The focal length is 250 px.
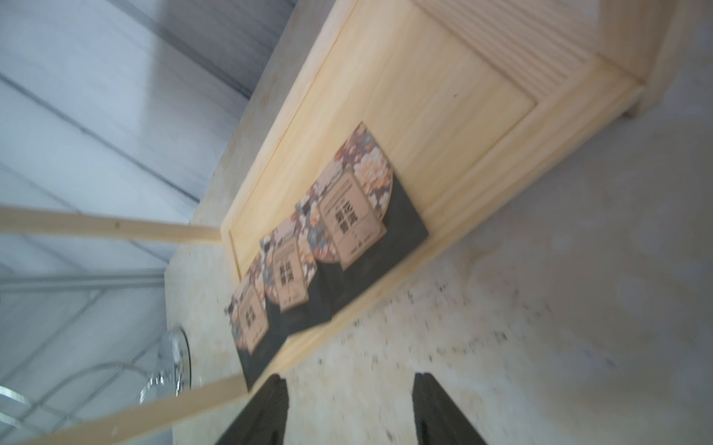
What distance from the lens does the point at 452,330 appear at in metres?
0.14

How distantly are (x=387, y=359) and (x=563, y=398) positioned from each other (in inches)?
3.48

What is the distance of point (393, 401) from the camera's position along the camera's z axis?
0.16m

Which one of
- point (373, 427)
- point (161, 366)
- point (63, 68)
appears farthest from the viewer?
point (161, 366)

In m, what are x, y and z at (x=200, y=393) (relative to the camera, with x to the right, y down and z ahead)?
(-0.123, 0.120, 0.204)

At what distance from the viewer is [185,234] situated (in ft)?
0.92

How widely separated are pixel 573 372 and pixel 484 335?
0.110ft

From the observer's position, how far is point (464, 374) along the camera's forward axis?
5.09 inches

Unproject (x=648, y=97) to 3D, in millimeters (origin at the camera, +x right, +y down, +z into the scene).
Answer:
(91, -40, 77)

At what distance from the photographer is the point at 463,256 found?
5.26 inches

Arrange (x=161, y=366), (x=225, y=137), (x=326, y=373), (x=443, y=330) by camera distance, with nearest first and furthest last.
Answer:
(x=443, y=330) → (x=326, y=373) → (x=225, y=137) → (x=161, y=366)

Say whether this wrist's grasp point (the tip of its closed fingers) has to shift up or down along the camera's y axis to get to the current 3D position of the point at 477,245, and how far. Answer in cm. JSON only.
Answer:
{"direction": "up", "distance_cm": 4.6}

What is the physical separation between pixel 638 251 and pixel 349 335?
0.16 m

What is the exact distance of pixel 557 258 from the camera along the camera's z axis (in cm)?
10.7

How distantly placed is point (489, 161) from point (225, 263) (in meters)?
0.35

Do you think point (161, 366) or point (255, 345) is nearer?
point (255, 345)

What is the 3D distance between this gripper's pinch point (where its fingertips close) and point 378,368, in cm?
8.0

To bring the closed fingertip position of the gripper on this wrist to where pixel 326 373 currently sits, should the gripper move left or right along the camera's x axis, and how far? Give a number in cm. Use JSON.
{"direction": "left", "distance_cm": 2.0}

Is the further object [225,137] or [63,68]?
[225,137]

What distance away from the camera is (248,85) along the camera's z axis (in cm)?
33.5

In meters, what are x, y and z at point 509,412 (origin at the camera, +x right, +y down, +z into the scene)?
(0.073, 0.076, 0.115)

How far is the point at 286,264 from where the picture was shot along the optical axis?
209 mm

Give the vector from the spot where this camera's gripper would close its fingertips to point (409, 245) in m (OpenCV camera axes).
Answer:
(0.030, -0.046, 0.035)

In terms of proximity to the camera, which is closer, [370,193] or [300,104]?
[370,193]

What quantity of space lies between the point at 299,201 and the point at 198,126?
0.27m

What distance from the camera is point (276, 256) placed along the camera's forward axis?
0.22 m

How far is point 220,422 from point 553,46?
45.9 cm
